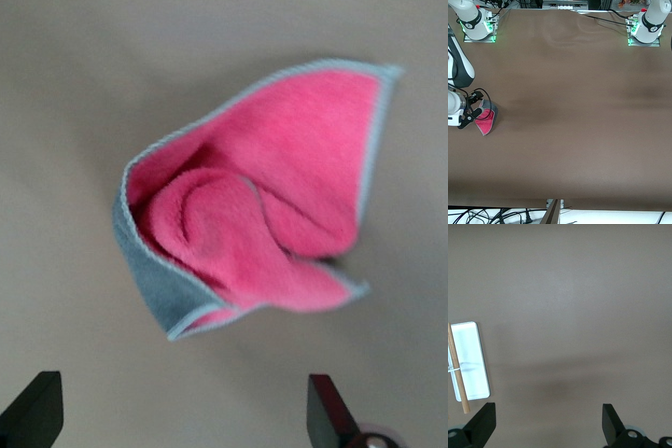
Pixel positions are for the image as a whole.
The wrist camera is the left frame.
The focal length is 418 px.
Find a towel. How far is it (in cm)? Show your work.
Location: (262, 207)
Endpoints: (245, 89), (289, 310)
Apparent span = sqrt((289 - 245)^2 + (310 - 89)^2) = 225 px
Real span: about 12.1 cm
Depth = focal length * real span / apparent span = 418 * 12.1 / 225 = 22.5 cm
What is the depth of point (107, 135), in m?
0.25
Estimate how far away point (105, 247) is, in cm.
27.6
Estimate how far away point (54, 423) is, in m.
0.14
